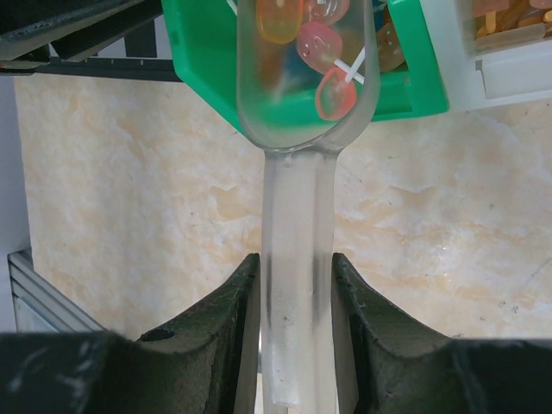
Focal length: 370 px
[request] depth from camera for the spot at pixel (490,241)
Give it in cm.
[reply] 19.8 cm
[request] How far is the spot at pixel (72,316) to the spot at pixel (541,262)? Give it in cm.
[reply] 54.8 cm
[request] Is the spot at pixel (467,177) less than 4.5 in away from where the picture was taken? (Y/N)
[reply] N
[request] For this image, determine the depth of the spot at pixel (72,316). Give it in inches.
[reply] 20.6 in
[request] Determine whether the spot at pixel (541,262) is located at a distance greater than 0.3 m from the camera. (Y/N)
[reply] N
